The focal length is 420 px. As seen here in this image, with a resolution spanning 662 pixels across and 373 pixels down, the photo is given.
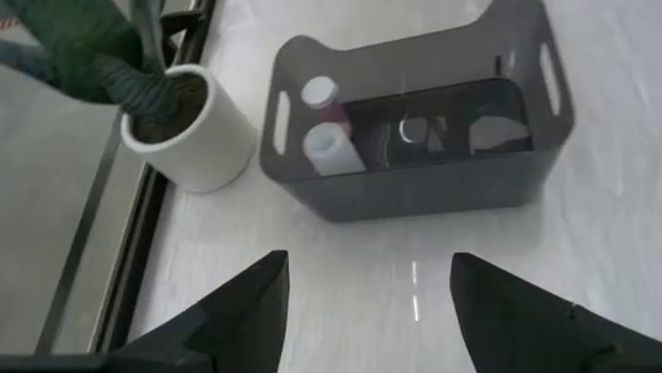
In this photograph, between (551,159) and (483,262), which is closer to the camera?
(483,262)

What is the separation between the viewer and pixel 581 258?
10.94 inches

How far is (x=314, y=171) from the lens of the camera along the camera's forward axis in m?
0.330

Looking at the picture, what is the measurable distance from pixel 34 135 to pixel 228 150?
221.2 centimetres

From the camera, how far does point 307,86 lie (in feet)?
1.080

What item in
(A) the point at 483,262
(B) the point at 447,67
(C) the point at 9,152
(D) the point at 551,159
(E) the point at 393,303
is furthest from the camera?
(C) the point at 9,152

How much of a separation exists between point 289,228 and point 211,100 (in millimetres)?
124

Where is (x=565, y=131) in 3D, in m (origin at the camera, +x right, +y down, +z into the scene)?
(0.133, -0.031, 0.235)

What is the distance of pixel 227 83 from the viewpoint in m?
0.469

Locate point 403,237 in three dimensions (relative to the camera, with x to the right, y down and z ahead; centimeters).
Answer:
(5.6, 3.9, 32.2)

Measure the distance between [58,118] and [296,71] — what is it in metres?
2.191

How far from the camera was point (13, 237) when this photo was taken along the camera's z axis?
5.843 ft

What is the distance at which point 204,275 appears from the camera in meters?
0.367

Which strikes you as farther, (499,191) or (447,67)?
(447,67)

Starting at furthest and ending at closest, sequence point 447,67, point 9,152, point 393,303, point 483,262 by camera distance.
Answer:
point 9,152 → point 447,67 → point 393,303 → point 483,262

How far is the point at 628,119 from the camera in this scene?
1.015ft

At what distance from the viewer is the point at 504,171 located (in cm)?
25.4

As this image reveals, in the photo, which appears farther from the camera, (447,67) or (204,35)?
(204,35)

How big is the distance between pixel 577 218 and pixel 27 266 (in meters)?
1.988

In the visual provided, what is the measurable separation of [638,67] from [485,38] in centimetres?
12.4

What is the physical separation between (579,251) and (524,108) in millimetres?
122

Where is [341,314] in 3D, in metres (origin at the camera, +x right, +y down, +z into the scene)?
(0.008, 0.096, 0.313)

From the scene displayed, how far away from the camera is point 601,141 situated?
0.308 m
